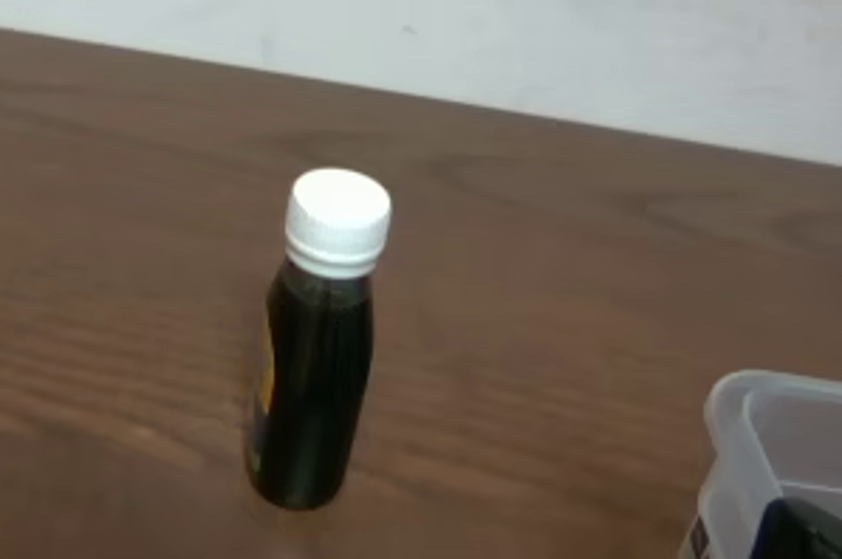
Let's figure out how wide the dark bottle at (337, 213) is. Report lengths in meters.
I'd estimate 0.033 meters.

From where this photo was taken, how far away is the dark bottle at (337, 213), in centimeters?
Looks like 25.9 centimeters.

